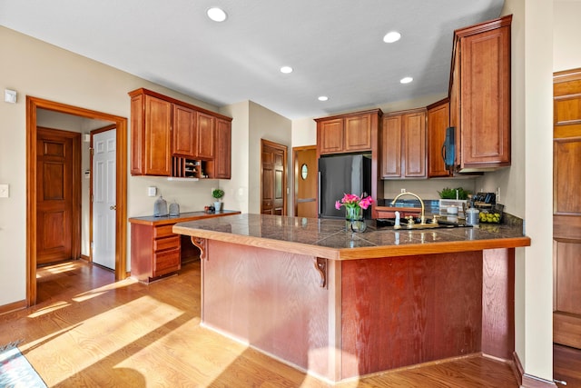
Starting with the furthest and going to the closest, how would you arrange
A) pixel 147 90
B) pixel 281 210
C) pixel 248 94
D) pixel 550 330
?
pixel 281 210 > pixel 248 94 > pixel 147 90 > pixel 550 330

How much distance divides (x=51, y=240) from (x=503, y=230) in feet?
18.6

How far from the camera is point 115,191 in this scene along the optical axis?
11.6 ft

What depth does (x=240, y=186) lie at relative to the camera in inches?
179

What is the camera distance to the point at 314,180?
6.43 metres

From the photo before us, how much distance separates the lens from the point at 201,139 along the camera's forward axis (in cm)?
405

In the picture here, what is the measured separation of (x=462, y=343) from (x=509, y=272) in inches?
23.2

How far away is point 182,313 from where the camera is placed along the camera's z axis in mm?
2520

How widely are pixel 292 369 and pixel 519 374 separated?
4.61ft

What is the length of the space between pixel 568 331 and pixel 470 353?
34.4 inches

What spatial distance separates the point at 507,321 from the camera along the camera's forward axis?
177cm

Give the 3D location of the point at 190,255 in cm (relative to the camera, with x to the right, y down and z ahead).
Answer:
(-165, 101, 424)

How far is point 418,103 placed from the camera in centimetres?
434

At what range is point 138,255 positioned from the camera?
340 centimetres

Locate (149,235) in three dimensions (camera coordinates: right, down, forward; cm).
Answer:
(-180, 53, 329)

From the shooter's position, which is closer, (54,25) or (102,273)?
(54,25)

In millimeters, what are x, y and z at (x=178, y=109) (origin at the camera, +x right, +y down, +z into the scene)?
(-1606, -1209, 3701)

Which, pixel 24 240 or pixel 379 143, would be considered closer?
pixel 24 240

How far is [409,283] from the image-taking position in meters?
1.69

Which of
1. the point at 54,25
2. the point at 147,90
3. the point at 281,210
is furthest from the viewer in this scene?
the point at 281,210

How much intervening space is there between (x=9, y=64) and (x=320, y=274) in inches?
137

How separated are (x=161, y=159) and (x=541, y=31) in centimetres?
382
